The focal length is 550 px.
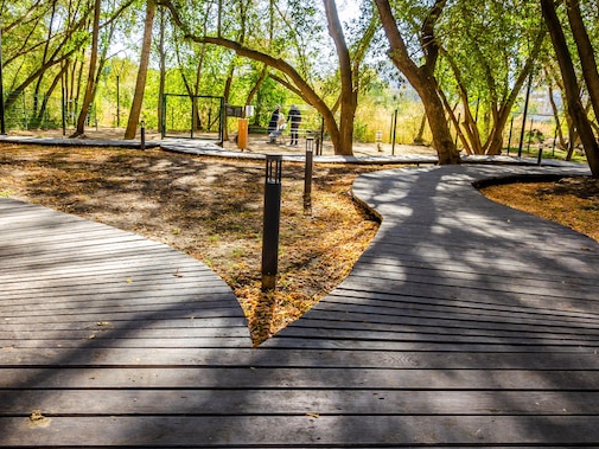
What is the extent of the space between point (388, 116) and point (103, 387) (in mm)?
27318

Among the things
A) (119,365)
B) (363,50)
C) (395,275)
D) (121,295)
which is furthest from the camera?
(363,50)

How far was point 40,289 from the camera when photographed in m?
3.35

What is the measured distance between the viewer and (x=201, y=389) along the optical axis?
2.28 metres

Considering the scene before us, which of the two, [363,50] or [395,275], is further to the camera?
[363,50]

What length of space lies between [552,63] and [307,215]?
16.2 metres

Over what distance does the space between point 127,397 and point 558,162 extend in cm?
1435

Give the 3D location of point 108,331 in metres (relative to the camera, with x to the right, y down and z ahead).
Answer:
(-0.99, 0.55, 2.81)

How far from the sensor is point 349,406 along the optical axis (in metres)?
2.22

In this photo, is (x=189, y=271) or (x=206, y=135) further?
(x=206, y=135)

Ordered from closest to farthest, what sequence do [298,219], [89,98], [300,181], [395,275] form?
[395,275] → [298,219] → [300,181] → [89,98]

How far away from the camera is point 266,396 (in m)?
2.26

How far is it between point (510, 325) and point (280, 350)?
1.40 m

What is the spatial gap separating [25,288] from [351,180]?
701cm

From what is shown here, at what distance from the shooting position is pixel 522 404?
91.7 inches

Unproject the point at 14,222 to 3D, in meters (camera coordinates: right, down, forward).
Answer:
(-2.66, -0.02, 5.05)

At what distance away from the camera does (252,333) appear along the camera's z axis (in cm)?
308

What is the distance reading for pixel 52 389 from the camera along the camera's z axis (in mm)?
2216

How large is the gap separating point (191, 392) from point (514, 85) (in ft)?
58.3

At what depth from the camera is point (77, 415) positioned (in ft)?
6.68

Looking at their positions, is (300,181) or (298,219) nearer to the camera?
(298,219)

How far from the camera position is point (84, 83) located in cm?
3803

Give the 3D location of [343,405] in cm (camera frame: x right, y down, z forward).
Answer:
(18, 73, 223)
